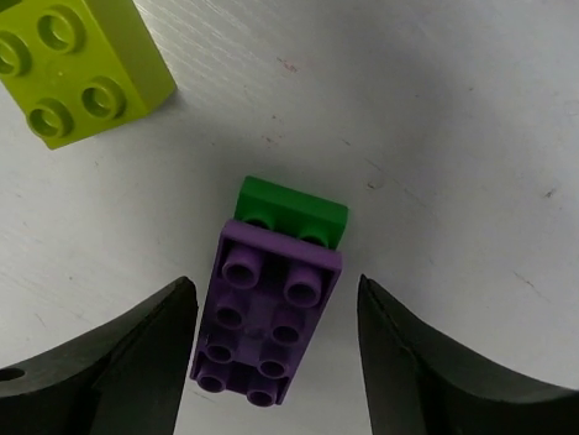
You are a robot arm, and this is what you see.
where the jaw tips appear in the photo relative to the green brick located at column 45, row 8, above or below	Below
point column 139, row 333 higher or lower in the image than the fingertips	Lower
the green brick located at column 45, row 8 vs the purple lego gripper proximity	The purple lego
